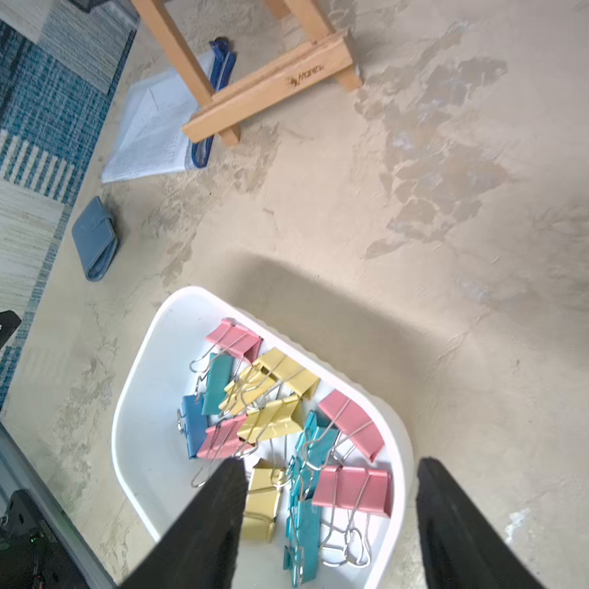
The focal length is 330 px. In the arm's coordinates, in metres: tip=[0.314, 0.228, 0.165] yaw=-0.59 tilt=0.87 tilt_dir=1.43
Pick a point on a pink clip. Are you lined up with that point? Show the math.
Pink clip: pixel (340, 410)
Where the gripper would land, going straight down: (434, 435)
Offset right in the picture ≈ -0.063 m
Offset up in the picture ≈ 0.015 m
Picture right, in the arm's axes = (cos(yaw), sin(yaw)) = (cos(-0.59), sin(-0.59)) = (0.831, -0.556)
Picture up, in the arm's axes = (-sin(yaw), cos(yaw)) = (0.556, 0.831)
Move = offset right · picture right + offset up · picture up = -0.063 · (0.831, -0.556) + 0.015 · (0.556, 0.831) = (-0.044, 0.047) m
Target = tip + move = (0.314, 0.228) + (-0.044, 0.047) = (0.270, 0.275) m
Distance to move = √((-0.044)² + 0.047²) = 0.064 m
Lined up (within 0.02 m)? 0.064 ≥ 0.02, so no
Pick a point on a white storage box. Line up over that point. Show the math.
White storage box: pixel (154, 467)
Where the gripper would land, going straight down: (434, 435)
Offset right in the picture ≈ -0.233 m
Offset up in the picture ≈ -0.032 m
Picture right, in the arm's axes = (cos(yaw), sin(yaw)) = (cos(-0.59), sin(-0.59)) = (0.831, -0.556)
Picture up, in the arm's axes = (-sin(yaw), cos(yaw)) = (0.556, 0.831)
Move = offset right · picture right + offset up · picture up = -0.233 · (0.831, -0.556) + (-0.032) · (0.556, 0.831) = (-0.211, 0.103) m
Target = tip + move = (0.314, 0.228) + (-0.211, 0.103) = (0.103, 0.331) m
Distance to move = √((-0.211)² + 0.103²) = 0.235 m
Lined up before moving (within 0.02 m)? 0.235 ≥ 0.02, so no
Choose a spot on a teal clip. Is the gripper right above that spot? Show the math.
Teal clip: pixel (219, 373)
Where the gripper would land, going straight down: (434, 435)
Offset right in the picture ≈ -0.188 m
Offset up in the picture ≈ 0.043 m
Picture right, in the arm's axes = (cos(yaw), sin(yaw)) = (cos(-0.59), sin(-0.59)) = (0.831, -0.556)
Picture up, in the arm's axes = (-sin(yaw), cos(yaw)) = (0.556, 0.831)
Move = offset right · picture right + offset up · picture up = -0.188 · (0.831, -0.556) + 0.043 · (0.556, 0.831) = (-0.132, 0.140) m
Target = tip + move = (0.314, 0.228) + (-0.132, 0.140) = (0.182, 0.368) m
Distance to move = √((-0.132)² + 0.140²) = 0.192 m
Lined up (within 0.02 m)? 0.192 ≥ 0.02, so no
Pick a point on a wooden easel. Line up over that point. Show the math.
Wooden easel: pixel (321, 58)
Where the gripper would land, going straight down: (434, 435)
Offset right in the picture ≈ -0.057 m
Offset up in the picture ≈ 0.278 m
Picture right, in the arm's axes = (cos(yaw), sin(yaw)) = (cos(-0.59), sin(-0.59)) = (0.831, -0.556)
Picture up, in the arm's axes = (-sin(yaw), cos(yaw)) = (0.556, 0.831)
Move = offset right · picture right + offset up · picture up = -0.057 · (0.831, -0.556) + 0.278 · (0.556, 0.831) = (0.107, 0.263) m
Target = tip + move = (0.314, 0.228) + (0.107, 0.263) = (0.421, 0.491) m
Distance to move = √(0.107² + 0.263²) = 0.284 m
Lined up before moving (within 0.02 m)? 0.284 ≥ 0.02, so no
